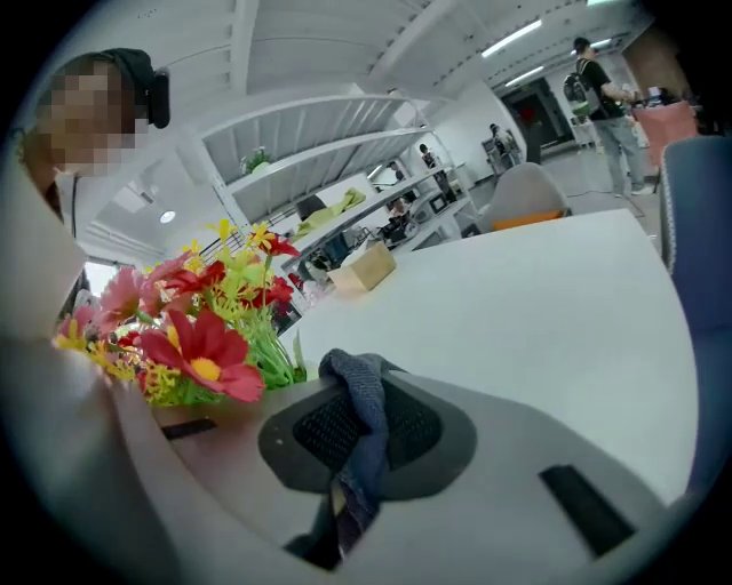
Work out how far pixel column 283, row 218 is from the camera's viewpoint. Maybe 6.516 meters.
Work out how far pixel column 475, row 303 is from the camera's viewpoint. Maybe 0.187 meters.
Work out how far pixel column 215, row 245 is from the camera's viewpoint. Maybe 5.147 meters.
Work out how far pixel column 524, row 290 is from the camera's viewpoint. Maybe 0.151 meters.
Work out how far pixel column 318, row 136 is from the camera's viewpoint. Maybe 1.266 meters.
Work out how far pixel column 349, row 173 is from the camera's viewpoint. Maybe 1.510 meters.
